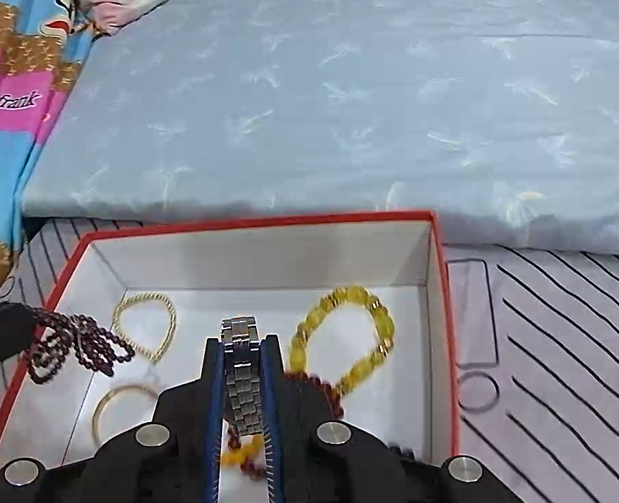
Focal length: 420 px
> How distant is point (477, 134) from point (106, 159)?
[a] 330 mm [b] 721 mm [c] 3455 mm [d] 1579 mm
a
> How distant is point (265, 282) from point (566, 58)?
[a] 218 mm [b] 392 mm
b
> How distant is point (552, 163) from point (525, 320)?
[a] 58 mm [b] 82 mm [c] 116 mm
c
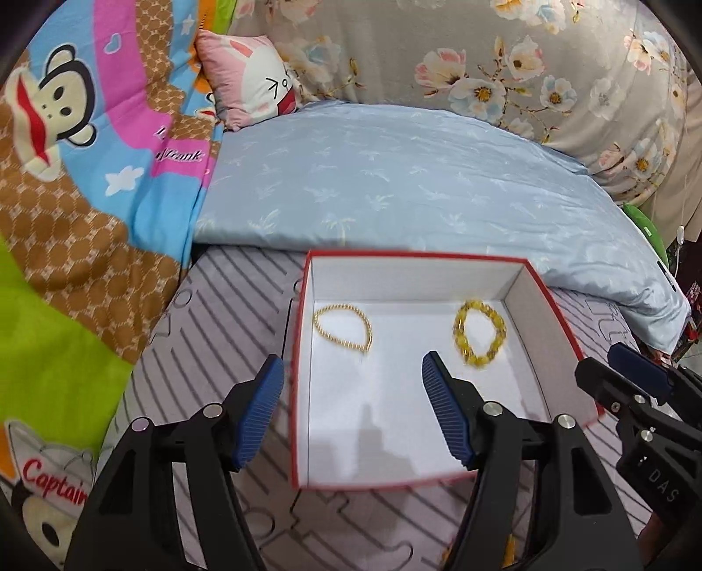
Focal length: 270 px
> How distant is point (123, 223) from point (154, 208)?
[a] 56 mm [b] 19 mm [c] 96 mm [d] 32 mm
a
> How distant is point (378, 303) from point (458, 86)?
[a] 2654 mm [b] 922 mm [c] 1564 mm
b
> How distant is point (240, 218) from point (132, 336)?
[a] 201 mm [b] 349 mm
a
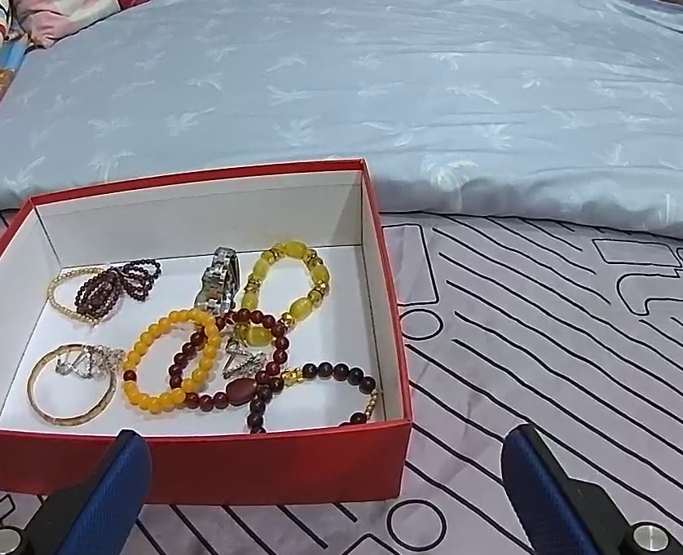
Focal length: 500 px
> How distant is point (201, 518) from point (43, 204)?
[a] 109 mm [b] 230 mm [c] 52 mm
b
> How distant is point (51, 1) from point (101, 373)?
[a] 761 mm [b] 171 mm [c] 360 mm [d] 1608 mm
a
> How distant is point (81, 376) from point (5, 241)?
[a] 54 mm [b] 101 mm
b
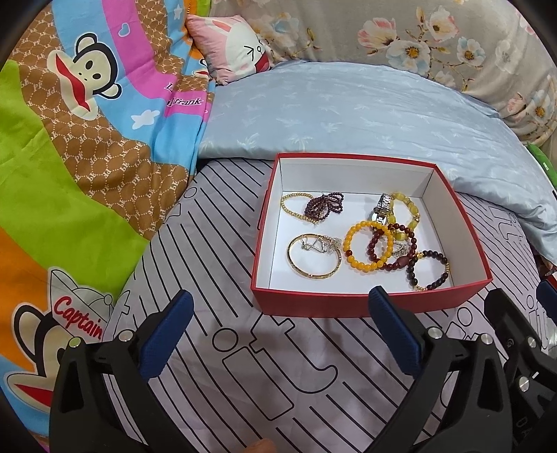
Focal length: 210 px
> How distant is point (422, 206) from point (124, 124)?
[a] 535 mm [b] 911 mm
a
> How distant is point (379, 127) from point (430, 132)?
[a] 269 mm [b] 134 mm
b
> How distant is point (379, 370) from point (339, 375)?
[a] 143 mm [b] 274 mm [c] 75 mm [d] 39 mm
d
